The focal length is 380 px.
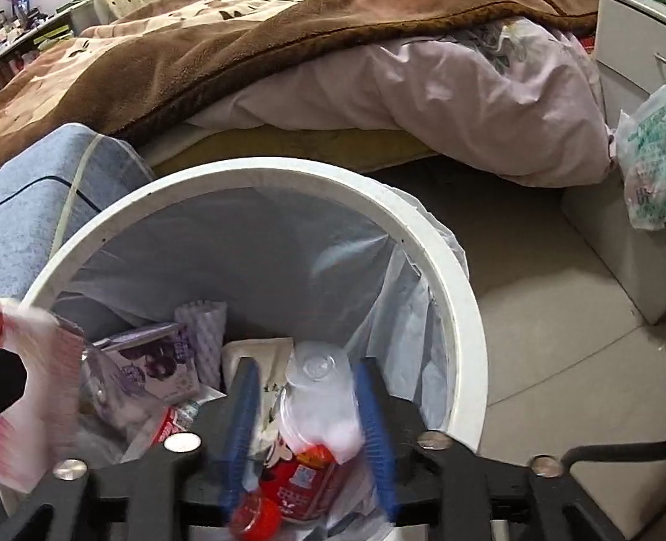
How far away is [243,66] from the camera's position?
0.459 metres

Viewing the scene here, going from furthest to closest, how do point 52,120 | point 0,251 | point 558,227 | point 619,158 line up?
point 558,227
point 619,158
point 52,120
point 0,251

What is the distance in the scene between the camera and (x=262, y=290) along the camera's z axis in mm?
257

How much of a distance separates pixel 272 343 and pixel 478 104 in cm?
49.6

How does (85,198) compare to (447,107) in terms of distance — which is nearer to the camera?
(85,198)

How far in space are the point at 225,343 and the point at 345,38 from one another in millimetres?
443

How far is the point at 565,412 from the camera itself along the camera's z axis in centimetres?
54.9

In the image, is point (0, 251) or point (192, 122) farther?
point (192, 122)

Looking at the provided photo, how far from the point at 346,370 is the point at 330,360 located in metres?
0.015

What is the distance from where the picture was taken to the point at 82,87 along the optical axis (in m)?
0.462

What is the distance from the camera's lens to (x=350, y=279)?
21.8 centimetres

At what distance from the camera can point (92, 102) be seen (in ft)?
1.519

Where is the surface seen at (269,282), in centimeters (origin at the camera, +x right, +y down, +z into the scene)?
(-4.2, 0.8, 25.2)

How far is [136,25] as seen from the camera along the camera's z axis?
1.034 metres

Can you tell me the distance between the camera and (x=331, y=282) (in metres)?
0.229

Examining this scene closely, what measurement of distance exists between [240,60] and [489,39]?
40.6 centimetres

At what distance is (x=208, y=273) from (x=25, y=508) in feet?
0.704

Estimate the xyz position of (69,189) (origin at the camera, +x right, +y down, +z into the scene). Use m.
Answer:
(-0.247, -0.078, 0.292)

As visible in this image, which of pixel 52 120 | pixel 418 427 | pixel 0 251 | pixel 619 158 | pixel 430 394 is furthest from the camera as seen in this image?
pixel 619 158

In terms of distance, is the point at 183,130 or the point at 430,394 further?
the point at 183,130

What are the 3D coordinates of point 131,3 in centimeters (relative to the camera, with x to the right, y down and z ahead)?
(-128.2, -178.3, 179.2)

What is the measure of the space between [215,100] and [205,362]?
38.3 centimetres

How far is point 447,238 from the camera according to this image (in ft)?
0.547
